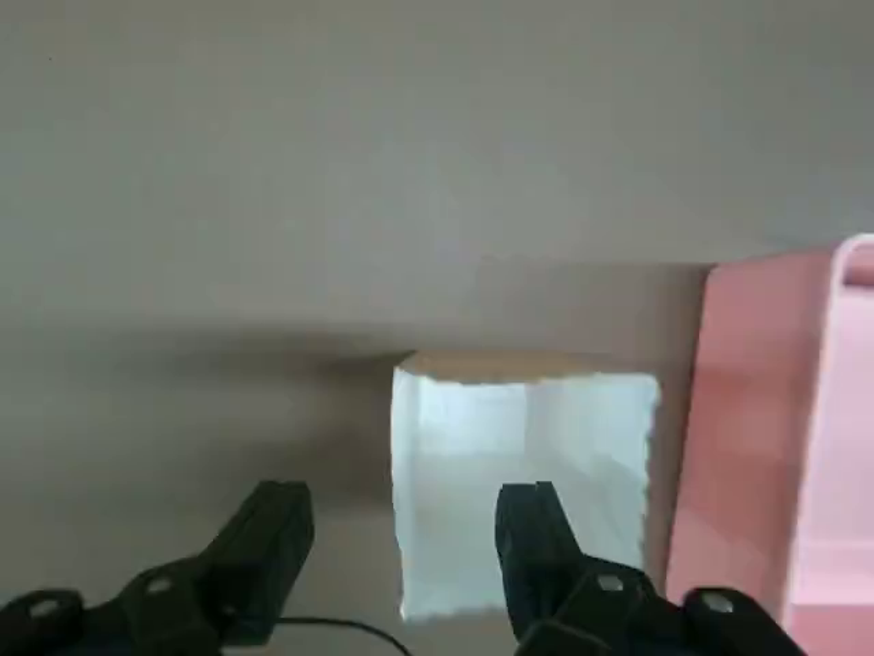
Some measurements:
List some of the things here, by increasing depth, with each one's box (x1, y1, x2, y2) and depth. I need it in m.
white cardboard box: [392, 353, 660, 619], 0.172 m
pink plastic bin: [668, 235, 874, 656], 0.246 m

